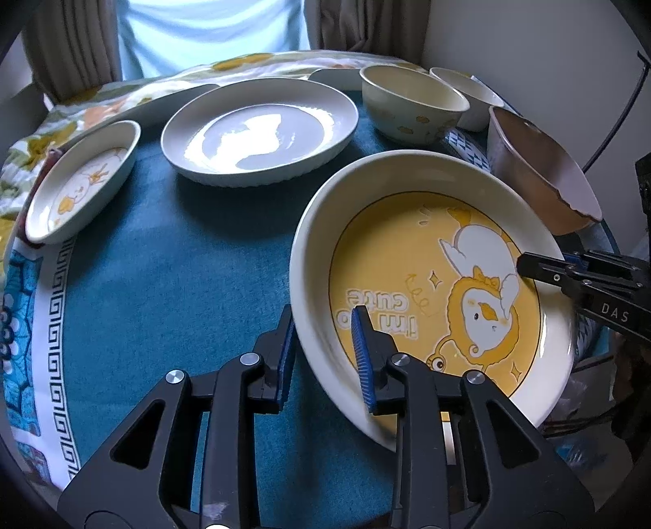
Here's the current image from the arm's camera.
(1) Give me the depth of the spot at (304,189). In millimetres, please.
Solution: Its depth is about 198 mm.
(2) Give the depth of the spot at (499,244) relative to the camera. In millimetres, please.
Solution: About 158 mm from the camera.
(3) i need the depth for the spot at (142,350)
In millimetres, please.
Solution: Close to 119 mm.
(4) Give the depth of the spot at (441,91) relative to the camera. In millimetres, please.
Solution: I'd estimate 241 mm.
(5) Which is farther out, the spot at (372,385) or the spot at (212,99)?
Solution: Probably the spot at (212,99).
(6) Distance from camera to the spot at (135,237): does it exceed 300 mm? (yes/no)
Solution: No.
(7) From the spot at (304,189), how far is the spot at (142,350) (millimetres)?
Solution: Looks like 171 mm.
